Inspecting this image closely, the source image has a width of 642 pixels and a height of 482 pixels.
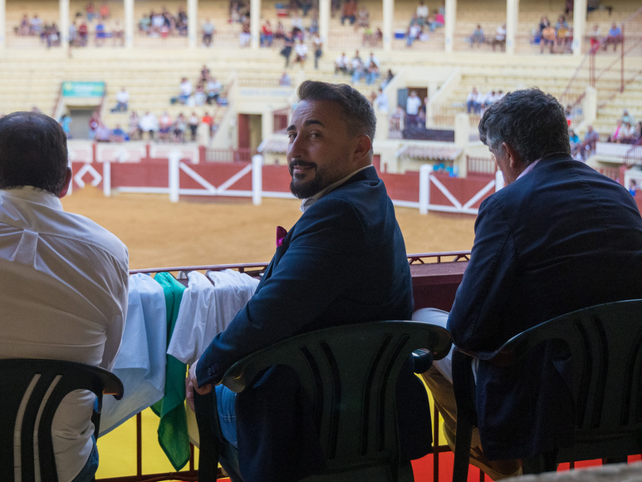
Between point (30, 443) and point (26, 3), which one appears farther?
point (26, 3)

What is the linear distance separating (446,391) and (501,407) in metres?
0.36

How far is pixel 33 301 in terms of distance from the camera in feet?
5.87

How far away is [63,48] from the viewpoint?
23.0 m

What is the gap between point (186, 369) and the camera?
7.72ft

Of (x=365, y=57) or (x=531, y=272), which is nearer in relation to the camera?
(x=531, y=272)

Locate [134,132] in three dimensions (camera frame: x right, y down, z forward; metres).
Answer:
(-4.09, -2.38, 19.58)

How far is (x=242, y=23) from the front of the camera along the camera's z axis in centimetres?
2440

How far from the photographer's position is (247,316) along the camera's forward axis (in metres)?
1.89

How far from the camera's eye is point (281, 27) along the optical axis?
23.9 m

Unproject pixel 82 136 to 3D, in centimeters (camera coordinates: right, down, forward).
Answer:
(-619, -271, 2314)

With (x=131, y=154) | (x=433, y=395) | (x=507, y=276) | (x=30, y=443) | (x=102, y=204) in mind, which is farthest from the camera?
(x=131, y=154)

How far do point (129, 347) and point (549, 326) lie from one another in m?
1.01

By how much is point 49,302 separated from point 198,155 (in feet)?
52.3

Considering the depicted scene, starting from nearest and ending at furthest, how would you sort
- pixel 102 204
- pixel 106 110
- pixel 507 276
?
pixel 507 276 → pixel 102 204 → pixel 106 110

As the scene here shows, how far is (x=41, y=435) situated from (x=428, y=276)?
130cm

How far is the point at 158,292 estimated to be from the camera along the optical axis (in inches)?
91.2

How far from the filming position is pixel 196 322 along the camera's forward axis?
2.31m

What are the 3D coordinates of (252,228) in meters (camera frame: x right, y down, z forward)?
(-0.98, -0.19, 12.96)

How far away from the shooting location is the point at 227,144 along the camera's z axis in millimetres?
20465

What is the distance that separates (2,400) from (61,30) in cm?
2386

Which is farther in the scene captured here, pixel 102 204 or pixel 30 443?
pixel 102 204

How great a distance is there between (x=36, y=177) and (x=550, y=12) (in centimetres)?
2416
